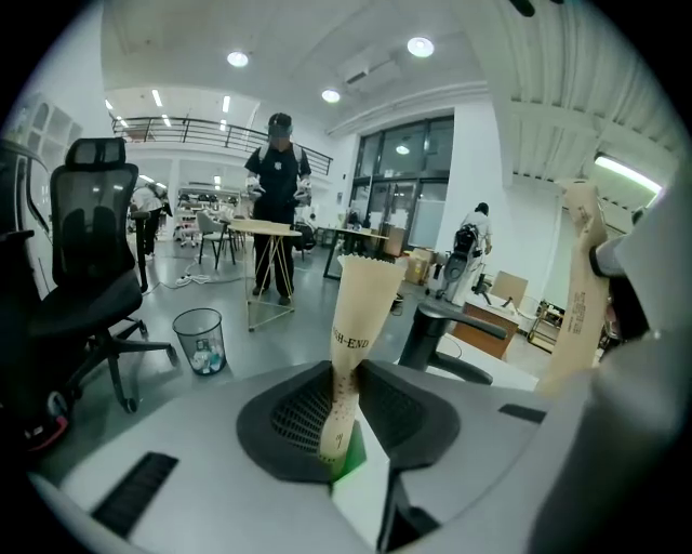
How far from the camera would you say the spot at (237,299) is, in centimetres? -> 136cm
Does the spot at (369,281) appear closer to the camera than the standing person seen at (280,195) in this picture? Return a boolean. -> True
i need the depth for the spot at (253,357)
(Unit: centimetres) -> 81cm
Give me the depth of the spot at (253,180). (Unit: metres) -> 1.11m
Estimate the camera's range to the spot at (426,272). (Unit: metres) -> 3.19m
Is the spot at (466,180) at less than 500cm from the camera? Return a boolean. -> True
